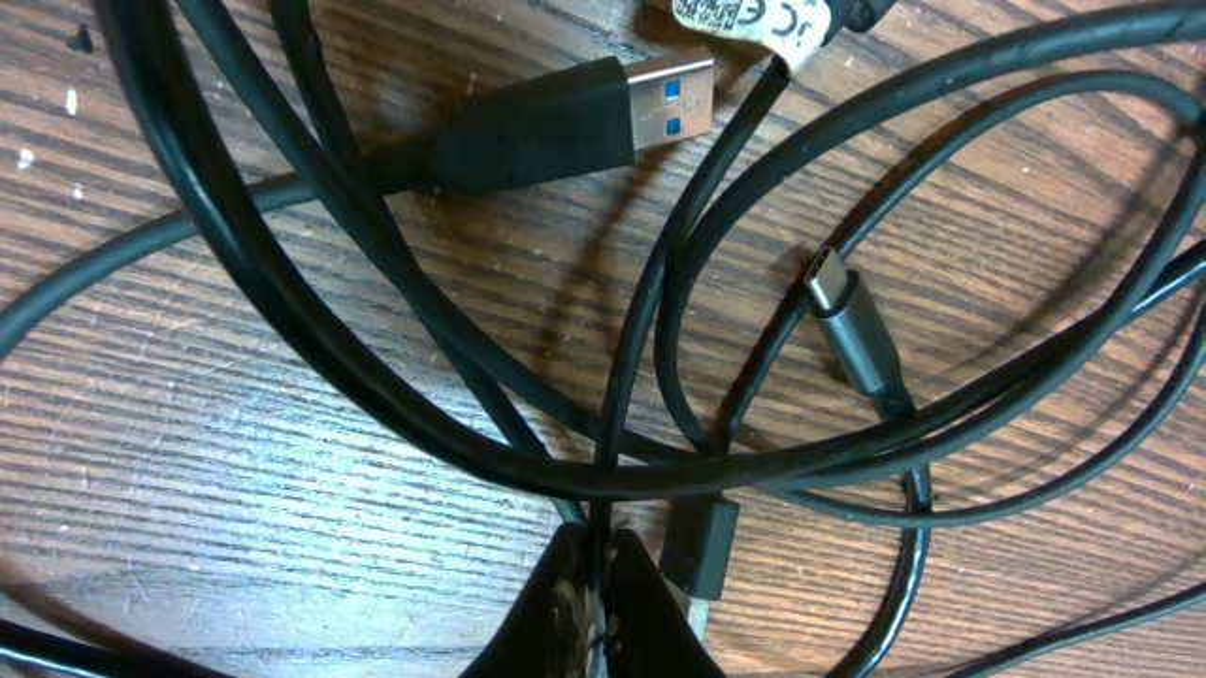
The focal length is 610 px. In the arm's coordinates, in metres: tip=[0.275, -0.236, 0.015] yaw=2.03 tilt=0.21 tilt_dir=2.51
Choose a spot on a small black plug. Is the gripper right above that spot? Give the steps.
Small black plug: at (701, 543)
Where the gripper would land: (576, 469)
Error right in the image ≈ 0.022 m
Error up in the image ≈ -0.010 m
Image right, in the arm's axes = (cos(yaw), sin(yaw)) = (cos(2.03), sin(2.03)) = (-0.443, 0.896)
Image up, in the arm's axes = (-sin(yaw), cos(yaw)) = (-0.896, -0.443)
Move = error right × image right + error up × image up = 0.022 × (-0.443, 0.896) + (-0.010) × (-0.896, -0.443) = (-0.001, 0.024) m
New position = tip + move = (0.275, -0.236) + (-0.001, 0.024) = (0.274, -0.212) m
Length of the move = √((-0.001)² + 0.024²) = 0.024 m
Lined up (within 0.02 m)? 0.024 ≥ 0.02, so no
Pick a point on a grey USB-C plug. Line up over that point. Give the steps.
Grey USB-C plug: at (852, 324)
Where the gripper would land: (576, 469)
Error right in the image ≈ 0.046 m
Error up in the image ≈ 0.032 m
Image right, in the arm's axes = (cos(yaw), sin(yaw)) = (cos(2.03), sin(2.03)) = (-0.443, 0.896)
Image up, in the arm's axes = (-sin(yaw), cos(yaw)) = (-0.896, -0.443)
Move = error right × image right + error up × image up = 0.046 × (-0.443, 0.896) + 0.032 × (-0.896, -0.443) = (-0.049, 0.027) m
New position = tip + move = (0.275, -0.236) + (-0.049, 0.027) = (0.226, -0.209) m
Length of the move = √((-0.049)² + 0.027²) = 0.056 m
Lined up before the move (within 0.02 m)? 0.056 ≥ 0.02, so no
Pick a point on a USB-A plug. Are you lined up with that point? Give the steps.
USB-A plug: at (564, 115)
Where the gripper would land: (576, 469)
Error right in the image ≈ -0.003 m
Error up in the image ≈ 0.065 m
Image right, in the arm's axes = (cos(yaw), sin(yaw)) = (cos(2.03), sin(2.03)) = (-0.443, 0.896)
Image up, in the arm's axes = (-sin(yaw), cos(yaw)) = (-0.896, -0.443)
Move = error right × image right + error up × image up = -0.003 × (-0.443, 0.896) + 0.065 × (-0.896, -0.443) = (-0.057, -0.031) m
New position = tip + move = (0.275, -0.236) + (-0.057, -0.031) = (0.218, -0.267) m
Length of the move = √((-0.057)² + (-0.031)²) = 0.065 m
Lined up (within 0.02 m)? 0.065 ≥ 0.02, so no
